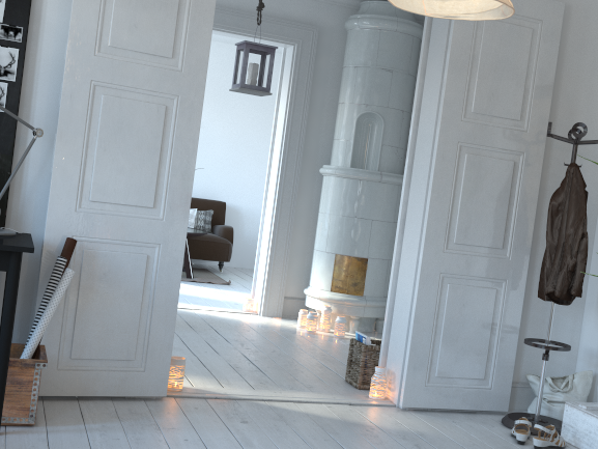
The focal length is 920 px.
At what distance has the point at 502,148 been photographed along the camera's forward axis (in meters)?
5.01

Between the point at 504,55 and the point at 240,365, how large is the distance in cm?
242

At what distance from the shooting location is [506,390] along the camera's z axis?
5.13 meters

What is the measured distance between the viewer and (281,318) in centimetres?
787

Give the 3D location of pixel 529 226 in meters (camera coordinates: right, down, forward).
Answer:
(1.29, 0.01, 5.10)

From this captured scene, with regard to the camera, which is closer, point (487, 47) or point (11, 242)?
point (11, 242)

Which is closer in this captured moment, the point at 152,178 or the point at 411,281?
the point at 152,178

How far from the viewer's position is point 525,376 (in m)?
5.23

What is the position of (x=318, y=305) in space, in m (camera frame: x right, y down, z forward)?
(0.17, 0.67, 7.59)

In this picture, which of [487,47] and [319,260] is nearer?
[487,47]

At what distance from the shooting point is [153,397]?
459cm

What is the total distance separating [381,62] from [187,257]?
11.8ft

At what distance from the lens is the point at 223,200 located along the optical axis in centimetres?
1182

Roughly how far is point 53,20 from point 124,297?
1.33 m

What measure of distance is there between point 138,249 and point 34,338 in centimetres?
68

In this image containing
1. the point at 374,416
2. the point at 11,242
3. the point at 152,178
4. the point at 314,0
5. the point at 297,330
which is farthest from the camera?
the point at 314,0

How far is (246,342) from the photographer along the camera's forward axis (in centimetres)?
649

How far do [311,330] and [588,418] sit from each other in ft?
9.93

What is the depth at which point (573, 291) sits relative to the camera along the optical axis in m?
4.72

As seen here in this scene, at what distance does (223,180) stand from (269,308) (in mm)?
4176

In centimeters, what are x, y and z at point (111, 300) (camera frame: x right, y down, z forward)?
(-88, 36, 441)

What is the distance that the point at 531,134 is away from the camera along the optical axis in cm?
505

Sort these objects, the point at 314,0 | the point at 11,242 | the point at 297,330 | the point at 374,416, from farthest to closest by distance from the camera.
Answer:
the point at 314,0, the point at 297,330, the point at 374,416, the point at 11,242
